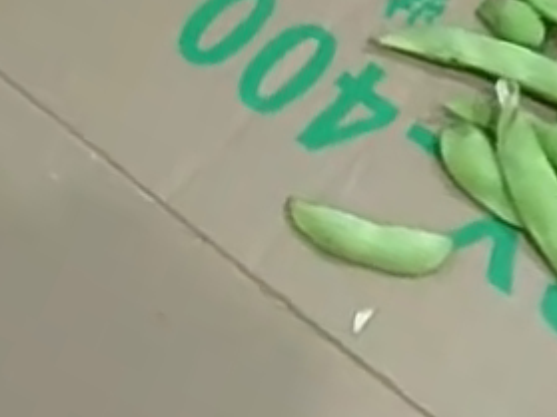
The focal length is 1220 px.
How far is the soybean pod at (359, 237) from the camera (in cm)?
32.3
